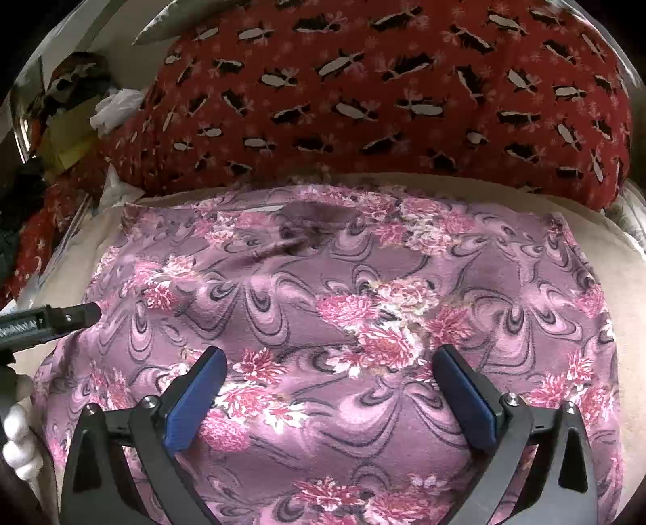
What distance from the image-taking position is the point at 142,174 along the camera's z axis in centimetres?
40.0

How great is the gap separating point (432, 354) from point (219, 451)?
98mm

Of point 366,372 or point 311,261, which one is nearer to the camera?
point 366,372

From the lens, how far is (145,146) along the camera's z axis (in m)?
0.344

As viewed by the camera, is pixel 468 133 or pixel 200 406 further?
pixel 468 133

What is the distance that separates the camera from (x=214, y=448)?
0.073 metres

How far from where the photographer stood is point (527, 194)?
0.184 m

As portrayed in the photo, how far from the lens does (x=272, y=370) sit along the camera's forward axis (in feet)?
0.334

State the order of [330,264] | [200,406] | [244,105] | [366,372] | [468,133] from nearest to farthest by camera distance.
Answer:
[200,406] → [366,372] → [330,264] → [468,133] → [244,105]

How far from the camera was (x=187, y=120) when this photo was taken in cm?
29.1

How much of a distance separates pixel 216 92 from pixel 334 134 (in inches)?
7.23

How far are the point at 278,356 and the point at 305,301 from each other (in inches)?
1.20

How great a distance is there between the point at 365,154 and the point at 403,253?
192 mm

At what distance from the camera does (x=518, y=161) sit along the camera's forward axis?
8.17 inches

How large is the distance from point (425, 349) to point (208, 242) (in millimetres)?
159

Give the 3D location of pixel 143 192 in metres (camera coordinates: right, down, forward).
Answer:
(-0.424, -0.190, 0.436)

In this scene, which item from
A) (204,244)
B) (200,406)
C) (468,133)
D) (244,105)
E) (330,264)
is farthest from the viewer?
(244,105)

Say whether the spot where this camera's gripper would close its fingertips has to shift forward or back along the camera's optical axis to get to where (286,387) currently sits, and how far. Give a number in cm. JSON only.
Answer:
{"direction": "back", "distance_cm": 3.4}

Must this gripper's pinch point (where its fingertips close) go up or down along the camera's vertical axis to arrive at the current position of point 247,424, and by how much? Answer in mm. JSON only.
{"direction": "down", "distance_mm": 23}

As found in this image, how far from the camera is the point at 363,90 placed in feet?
0.715

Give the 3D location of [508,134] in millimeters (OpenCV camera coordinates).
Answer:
(207, -159, 191)

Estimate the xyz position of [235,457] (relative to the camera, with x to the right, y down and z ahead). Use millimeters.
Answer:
(-35, 70, 71)

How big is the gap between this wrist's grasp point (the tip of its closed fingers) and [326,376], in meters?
0.032

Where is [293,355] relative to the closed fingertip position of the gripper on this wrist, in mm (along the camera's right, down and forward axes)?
(-16, 0, -23)

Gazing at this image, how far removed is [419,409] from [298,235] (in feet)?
0.401

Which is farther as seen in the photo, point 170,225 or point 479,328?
point 170,225

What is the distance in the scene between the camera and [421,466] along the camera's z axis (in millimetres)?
64
